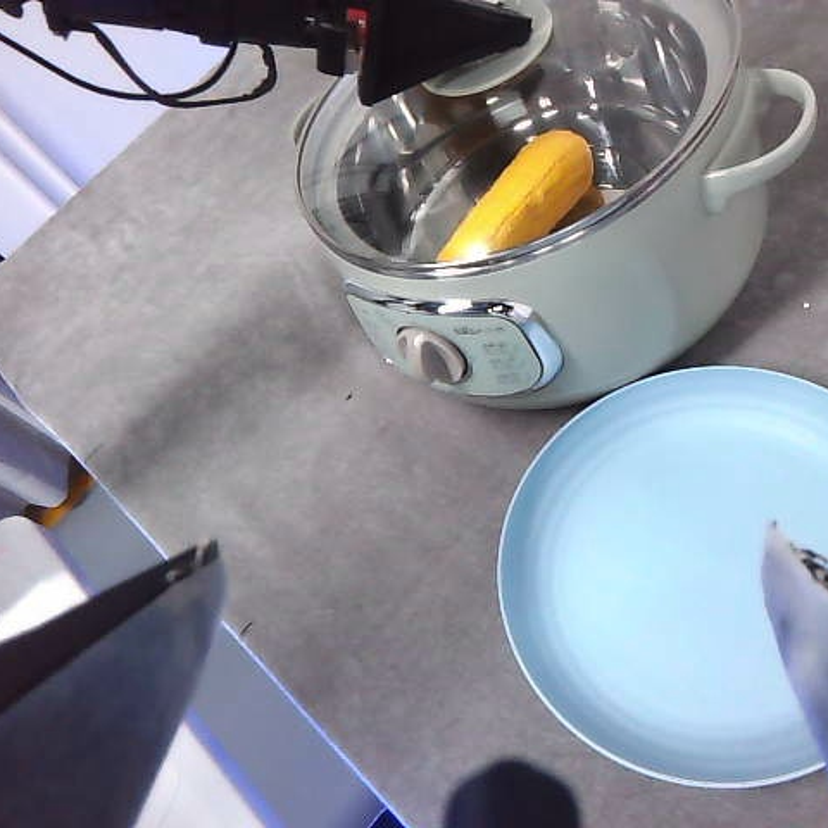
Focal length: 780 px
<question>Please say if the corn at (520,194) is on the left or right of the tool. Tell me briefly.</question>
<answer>Hmm, right.</answer>
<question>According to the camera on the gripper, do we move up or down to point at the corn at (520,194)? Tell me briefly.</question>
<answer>Up.</answer>
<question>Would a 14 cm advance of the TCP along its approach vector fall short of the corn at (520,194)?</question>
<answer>Yes</answer>
